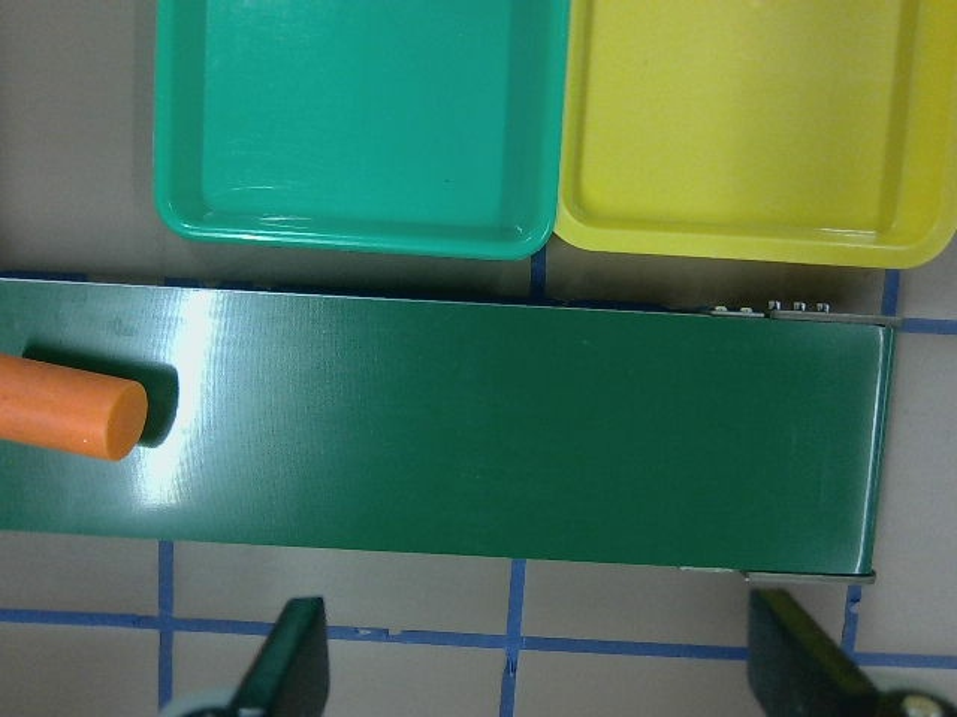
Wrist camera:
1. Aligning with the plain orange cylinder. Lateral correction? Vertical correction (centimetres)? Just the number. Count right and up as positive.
(-24.4, +0.7)
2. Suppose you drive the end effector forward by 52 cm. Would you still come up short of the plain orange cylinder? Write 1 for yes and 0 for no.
0
